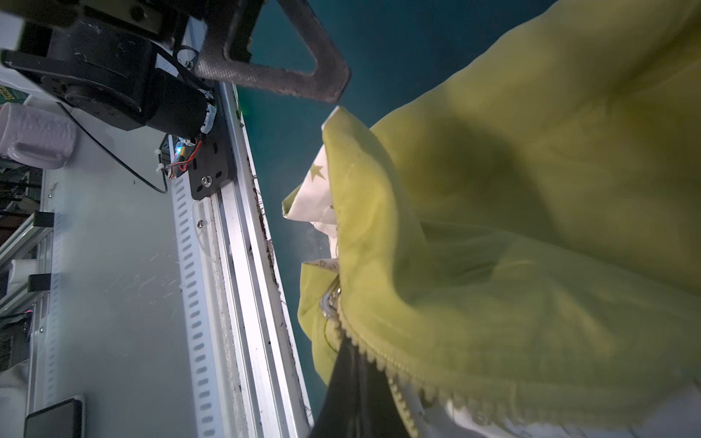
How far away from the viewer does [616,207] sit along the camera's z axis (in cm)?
13.4

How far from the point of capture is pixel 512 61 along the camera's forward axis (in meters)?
0.14

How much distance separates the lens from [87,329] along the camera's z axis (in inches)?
15.04

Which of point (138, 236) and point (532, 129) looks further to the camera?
point (138, 236)

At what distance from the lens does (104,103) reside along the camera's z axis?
21.9 centimetres

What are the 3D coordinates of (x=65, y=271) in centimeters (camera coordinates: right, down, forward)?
(-51.6, 11.9, 44.1)

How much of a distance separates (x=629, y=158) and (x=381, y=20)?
218 millimetres

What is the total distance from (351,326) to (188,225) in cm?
31.7

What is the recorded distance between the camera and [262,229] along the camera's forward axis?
269mm

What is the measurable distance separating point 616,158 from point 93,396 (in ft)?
2.04

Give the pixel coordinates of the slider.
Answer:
(331, 300)

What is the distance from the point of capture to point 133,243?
1.194 ft

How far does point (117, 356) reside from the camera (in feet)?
1.11

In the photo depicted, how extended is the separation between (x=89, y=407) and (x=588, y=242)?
0.60 meters

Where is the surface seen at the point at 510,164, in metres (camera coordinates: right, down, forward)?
(0.105, -0.023, 0.163)

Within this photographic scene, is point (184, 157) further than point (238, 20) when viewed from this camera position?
Yes

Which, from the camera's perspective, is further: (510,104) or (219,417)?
(219,417)

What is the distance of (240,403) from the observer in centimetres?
24.1
